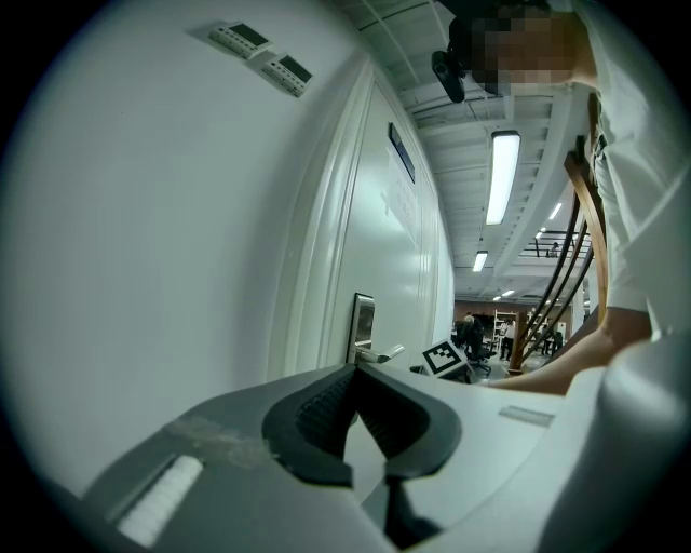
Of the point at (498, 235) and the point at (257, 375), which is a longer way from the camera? The point at (498, 235).
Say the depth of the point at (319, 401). 68 mm.
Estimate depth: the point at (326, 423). 70 mm.
